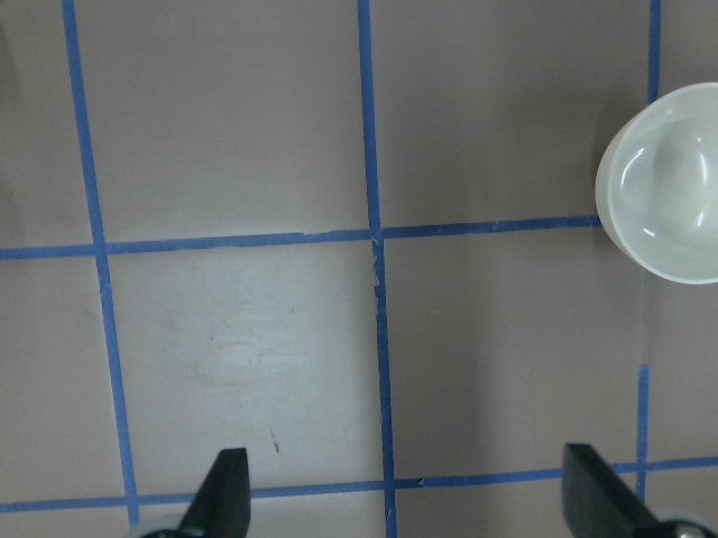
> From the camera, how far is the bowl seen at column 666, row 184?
45.2 centimetres
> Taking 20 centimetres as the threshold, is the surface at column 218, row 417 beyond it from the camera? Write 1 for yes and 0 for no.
1
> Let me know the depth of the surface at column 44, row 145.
43.5 centimetres
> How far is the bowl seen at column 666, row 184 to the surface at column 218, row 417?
44.9 centimetres
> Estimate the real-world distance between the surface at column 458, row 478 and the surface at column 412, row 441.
5.8 centimetres
